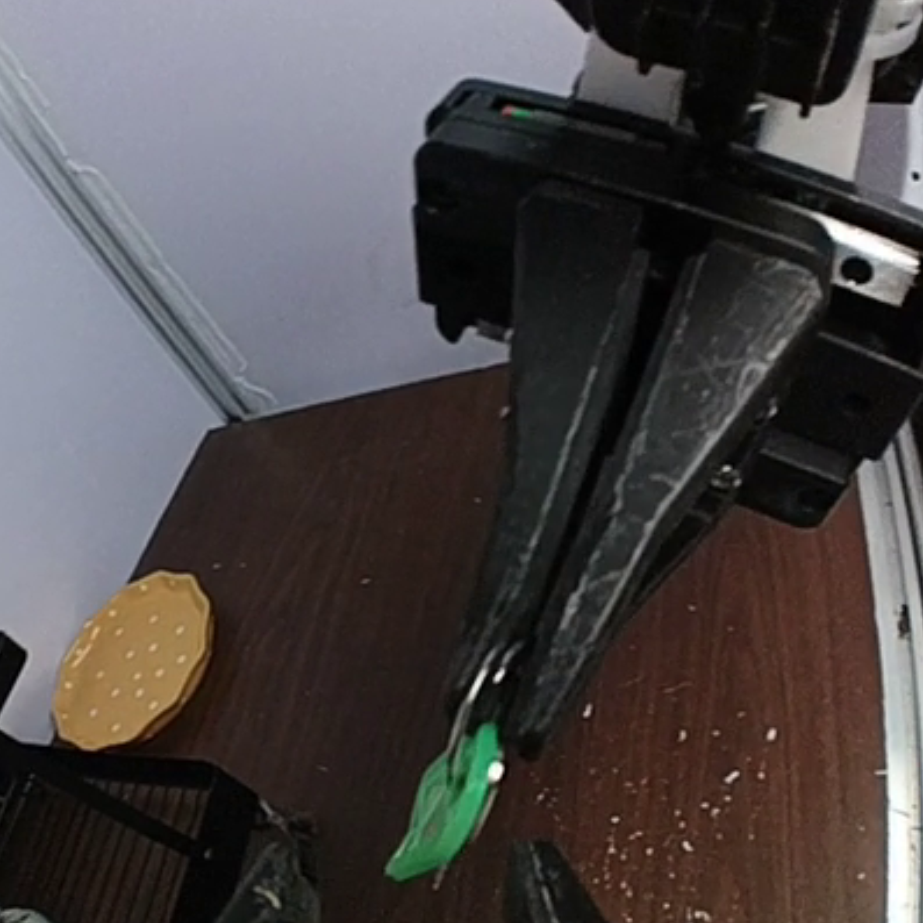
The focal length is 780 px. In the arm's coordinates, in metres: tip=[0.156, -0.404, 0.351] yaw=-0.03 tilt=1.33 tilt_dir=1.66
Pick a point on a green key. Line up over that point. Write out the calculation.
Green key: at (449, 803)
Where the gripper would land: below the picture
Offset right in the picture ~ 0.007 m
Offset up in the picture ~ 0.008 m
Picture right, in the arm's axes = (cos(yaw), sin(yaw)) = (cos(-0.03), sin(-0.03)) = (1.000, -0.030)
Picture up, in the arm's axes = (-sin(yaw), cos(yaw)) = (0.030, 1.000)
Move = offset right * picture right + offset up * picture up = 0.007 * (1.000, -0.030) + 0.008 * (0.030, 1.000) = (0.007, 0.008) m
Target = tip + move = (0.156, -0.404) + (0.007, 0.008) = (0.163, -0.396) m
Distance to move = sqrt(0.007**2 + 0.008**2) = 0.011 m
Already lined up (within 0.02 m)? 0.011 < 0.02, so yes
